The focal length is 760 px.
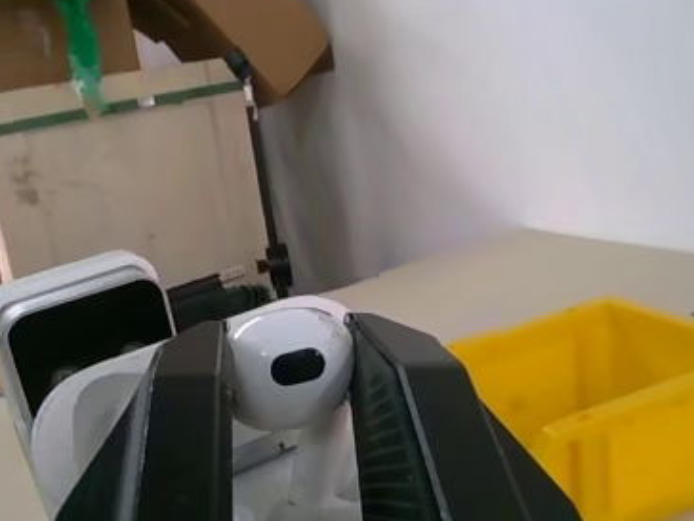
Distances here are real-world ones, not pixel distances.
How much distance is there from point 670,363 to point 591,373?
0.156 feet

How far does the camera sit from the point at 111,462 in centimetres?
6.6

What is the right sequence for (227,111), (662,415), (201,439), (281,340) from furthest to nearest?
1. (227,111)
2. (662,415)
3. (281,340)
4. (201,439)

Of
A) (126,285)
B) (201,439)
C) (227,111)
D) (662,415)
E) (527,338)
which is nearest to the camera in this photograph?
(201,439)

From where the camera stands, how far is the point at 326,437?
11.3cm

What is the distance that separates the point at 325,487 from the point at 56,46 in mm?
1035

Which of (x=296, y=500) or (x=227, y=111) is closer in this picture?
(x=296, y=500)

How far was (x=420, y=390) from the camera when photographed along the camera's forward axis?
0.07m

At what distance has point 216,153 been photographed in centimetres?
116.4

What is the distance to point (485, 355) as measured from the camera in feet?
1.55

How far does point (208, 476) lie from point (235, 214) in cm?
115.6

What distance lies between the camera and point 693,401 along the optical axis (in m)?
0.40

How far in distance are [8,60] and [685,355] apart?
89.0 centimetres

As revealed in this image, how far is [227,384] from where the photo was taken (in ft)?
0.27

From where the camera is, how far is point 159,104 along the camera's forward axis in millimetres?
1098

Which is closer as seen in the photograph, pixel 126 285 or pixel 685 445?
pixel 126 285

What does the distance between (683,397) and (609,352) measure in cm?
13.1

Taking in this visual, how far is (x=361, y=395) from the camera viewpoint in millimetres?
91

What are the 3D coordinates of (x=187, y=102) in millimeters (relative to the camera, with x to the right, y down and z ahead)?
(-241, -238, 1123)

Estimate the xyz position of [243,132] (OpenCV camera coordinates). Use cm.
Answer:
(-16.6, -20.0, 118.3)

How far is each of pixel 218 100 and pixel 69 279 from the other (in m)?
0.98

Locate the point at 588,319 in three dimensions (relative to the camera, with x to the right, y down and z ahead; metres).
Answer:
(0.153, 0.039, 0.508)
